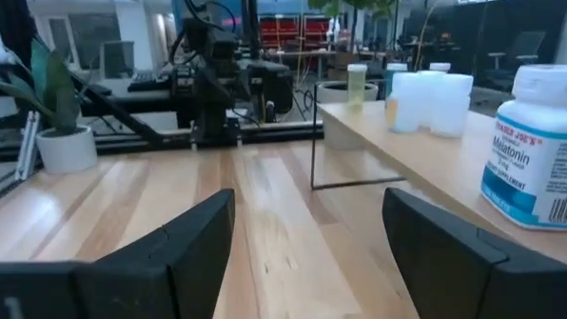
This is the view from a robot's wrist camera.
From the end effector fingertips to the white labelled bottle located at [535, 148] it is 12.7 centimetres.
